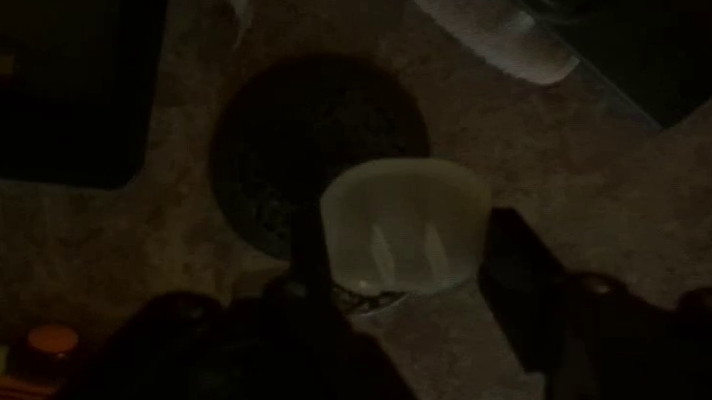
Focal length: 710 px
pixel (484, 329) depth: 35.5 centimetres.
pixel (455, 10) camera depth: 27.9 centimetres.
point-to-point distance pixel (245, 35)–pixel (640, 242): 20.9 centimetres.
